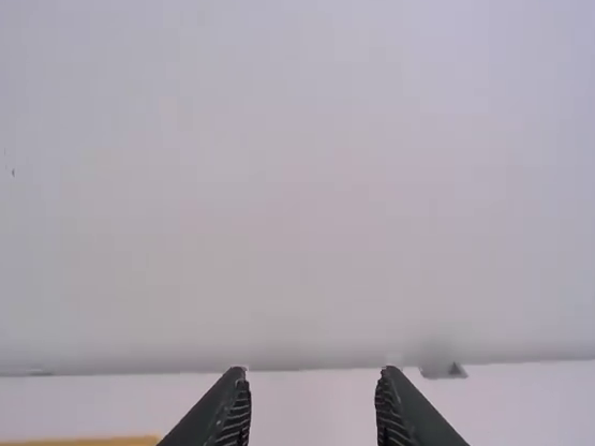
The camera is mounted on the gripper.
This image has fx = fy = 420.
Of the point at (88, 109) and the point at (282, 297), which one is farther from the camera?
Answer: point at (282, 297)
How far away from the viewer does the point at (266, 216) sit (meters)?
Answer: 0.554
Would you say the point at (539, 244) is behind the point at (231, 50), depth-wise, from the camera's view? (yes/no)
Answer: Yes.
Let me know the depth of the point at (511, 272). Use meters.
Answer: 0.601
